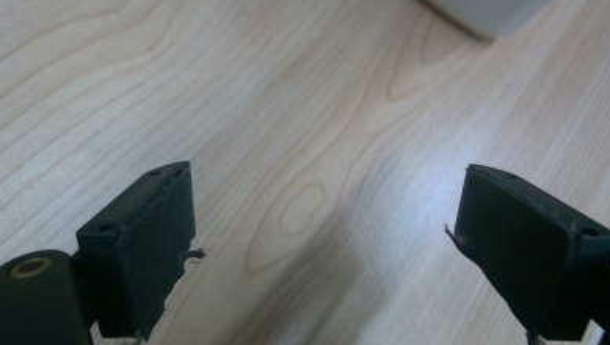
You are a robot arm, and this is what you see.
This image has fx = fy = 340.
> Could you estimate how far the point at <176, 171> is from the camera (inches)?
Around 3.4 inches.
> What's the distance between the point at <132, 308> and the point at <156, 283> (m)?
Around 0.009 meters.
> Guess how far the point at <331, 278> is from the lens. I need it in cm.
Around 13.1 centimeters.
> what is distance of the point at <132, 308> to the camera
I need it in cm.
Around 6.6 centimeters.
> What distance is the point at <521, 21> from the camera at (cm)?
Around 15.6 centimeters.
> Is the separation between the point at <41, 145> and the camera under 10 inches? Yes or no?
Yes.
